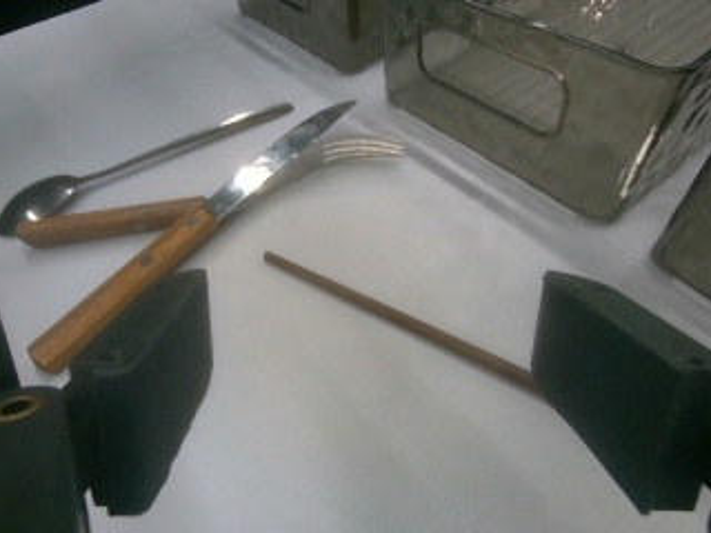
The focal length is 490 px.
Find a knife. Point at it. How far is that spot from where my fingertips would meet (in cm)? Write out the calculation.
Where the fingertips would meet: at (366, 294), depth: about 11.2 cm
Knife: at (67, 336), depth: about 20.2 cm
Forward = object depth - fingertip depth = 20.2 - 11.2 = 9.0 cm
Right of the fingertips: about -11.8 cm
Down from the fingertips: about 2.3 cm
Straight-line distance = sqrt(forward^2 + right^2 + down^2) = sqrt(9.0^2 + (-11.8)^2 + 2.3^2) = 15.0 cm
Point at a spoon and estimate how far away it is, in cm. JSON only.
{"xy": [45, 194], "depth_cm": 26.9}
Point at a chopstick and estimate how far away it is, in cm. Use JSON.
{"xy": [432, 334], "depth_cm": 19.2}
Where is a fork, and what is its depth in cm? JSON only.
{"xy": [63, 229], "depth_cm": 24.3}
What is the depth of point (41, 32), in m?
0.41
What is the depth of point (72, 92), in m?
0.35
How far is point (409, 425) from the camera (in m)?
0.17
